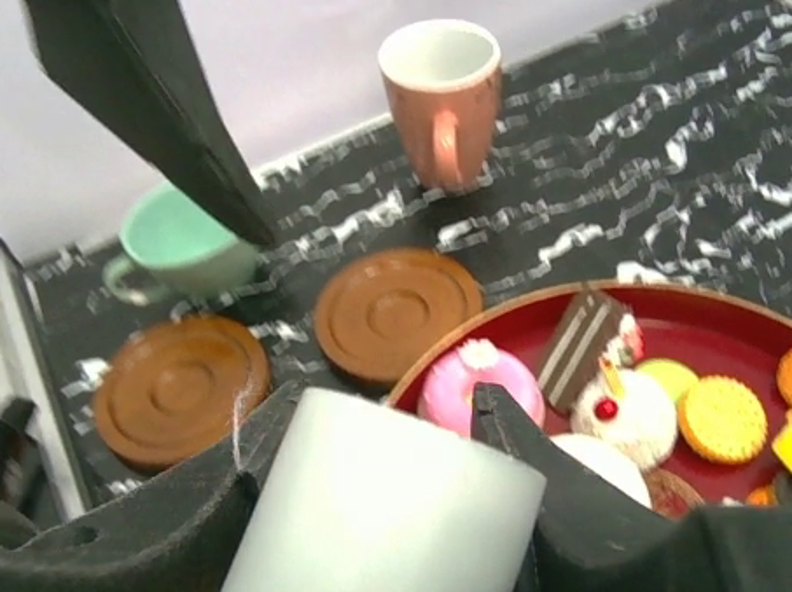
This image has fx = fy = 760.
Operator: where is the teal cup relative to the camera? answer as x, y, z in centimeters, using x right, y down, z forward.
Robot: (-15.7, -2.4, 47.3)
